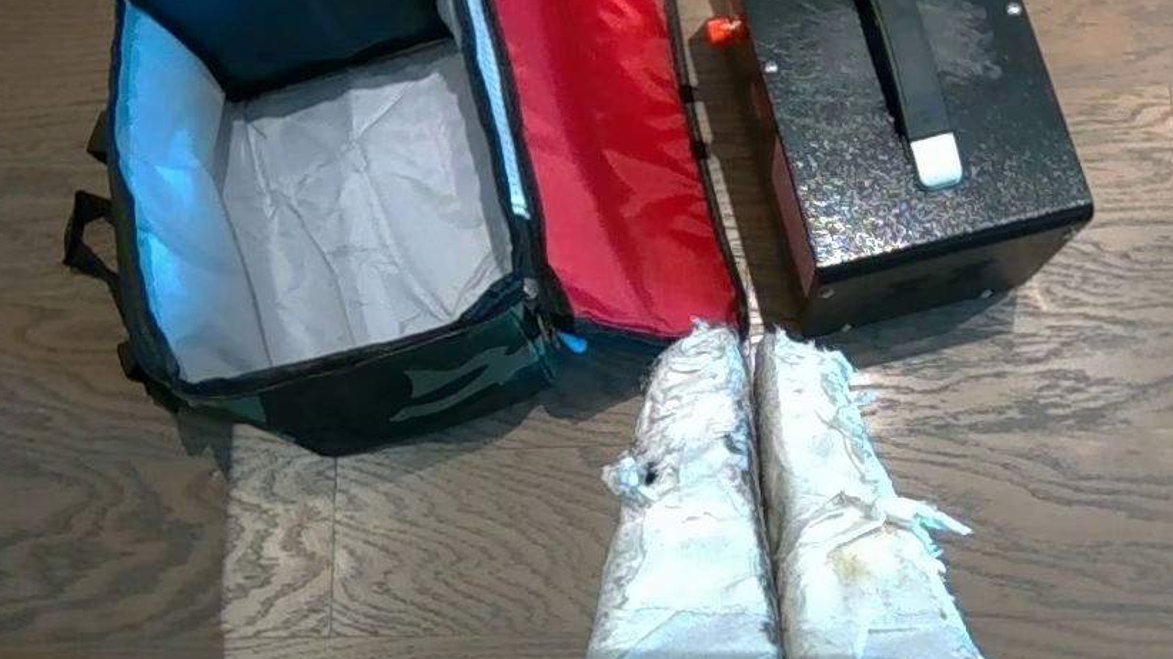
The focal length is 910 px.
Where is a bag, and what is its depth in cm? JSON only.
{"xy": [408, 204], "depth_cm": 65.4}
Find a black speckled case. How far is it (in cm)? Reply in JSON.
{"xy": [902, 247], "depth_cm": 49.4}
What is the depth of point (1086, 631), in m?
0.583
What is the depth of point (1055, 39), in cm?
65.6
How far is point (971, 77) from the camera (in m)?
0.506
